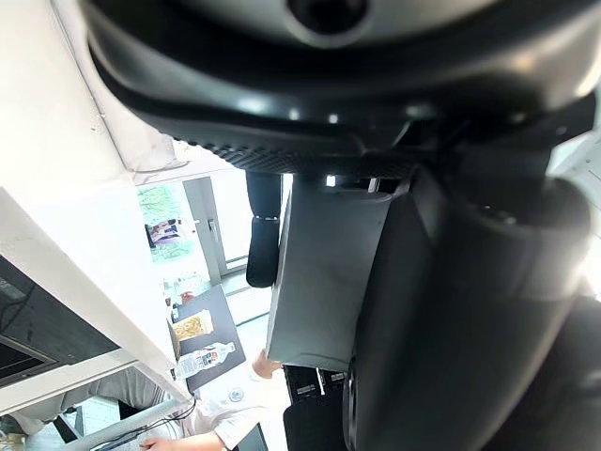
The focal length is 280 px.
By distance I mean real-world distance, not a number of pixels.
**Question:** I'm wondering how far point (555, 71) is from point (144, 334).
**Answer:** 56.3 cm or so.

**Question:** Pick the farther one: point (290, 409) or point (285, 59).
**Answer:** It would be point (290, 409).

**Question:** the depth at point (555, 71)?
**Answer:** The camera is 4.2 cm from point (555, 71).

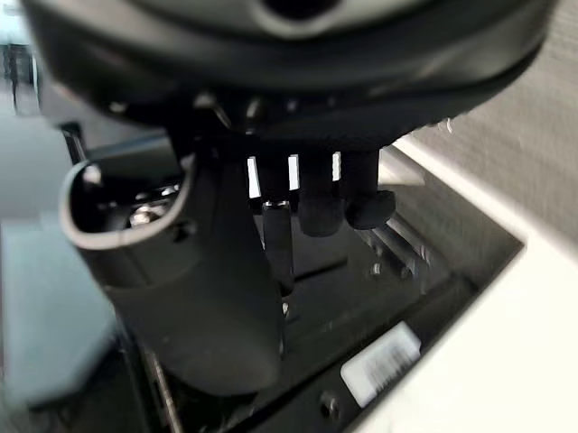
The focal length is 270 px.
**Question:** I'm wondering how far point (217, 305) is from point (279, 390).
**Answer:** 12.2 cm or so.

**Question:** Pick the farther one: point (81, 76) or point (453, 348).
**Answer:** It would be point (453, 348).

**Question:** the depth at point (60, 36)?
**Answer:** The camera is 3.8 cm from point (60, 36).

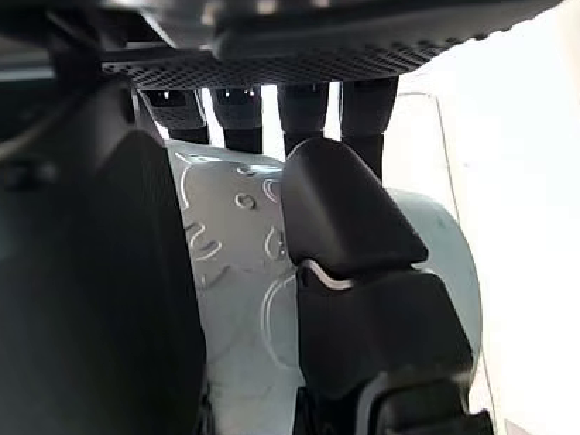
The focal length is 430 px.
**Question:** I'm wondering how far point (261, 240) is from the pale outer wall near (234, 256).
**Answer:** 0.7 cm or so.

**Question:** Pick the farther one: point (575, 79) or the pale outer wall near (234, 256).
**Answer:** It would be point (575, 79).

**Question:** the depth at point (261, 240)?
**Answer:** The camera is 9.1 cm from point (261, 240).

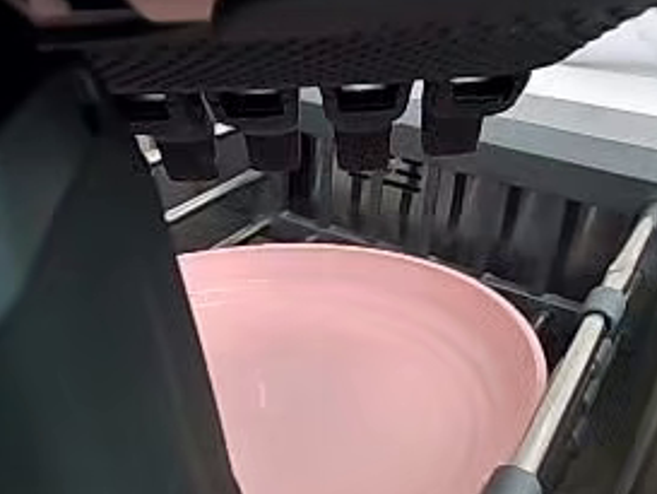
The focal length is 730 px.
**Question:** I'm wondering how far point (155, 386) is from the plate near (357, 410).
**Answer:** 18.5 cm or so.

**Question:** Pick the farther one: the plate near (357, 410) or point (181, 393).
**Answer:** It would be the plate near (357, 410).

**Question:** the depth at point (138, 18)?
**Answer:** The camera is 6.2 cm from point (138, 18).

